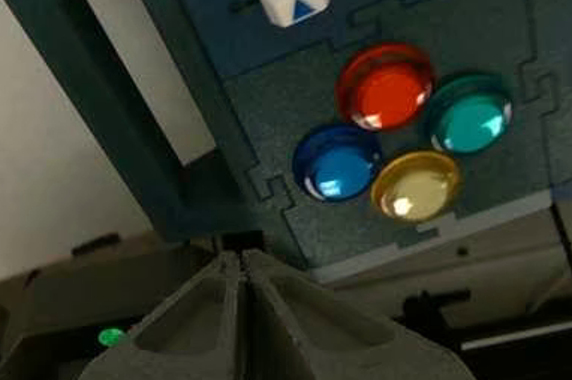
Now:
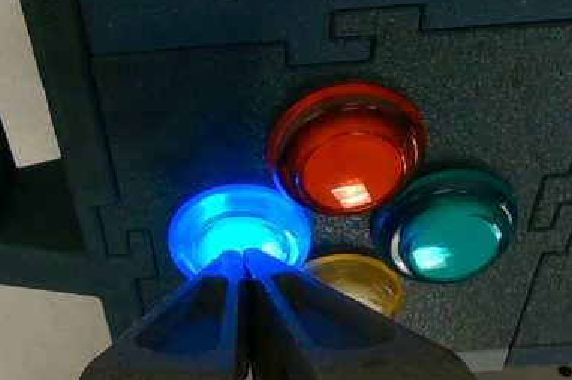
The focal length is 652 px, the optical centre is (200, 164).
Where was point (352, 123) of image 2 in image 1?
moved
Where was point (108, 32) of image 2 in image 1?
moved
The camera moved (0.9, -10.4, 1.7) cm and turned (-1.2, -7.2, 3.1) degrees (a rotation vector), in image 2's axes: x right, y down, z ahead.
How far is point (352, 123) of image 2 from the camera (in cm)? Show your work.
Match in image 1: it moved, so can't triangulate
Depth ≈ 12.8 cm
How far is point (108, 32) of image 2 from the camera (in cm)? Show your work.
Match in image 1: it moved, so can't triangulate
Depth ≈ 12.1 cm
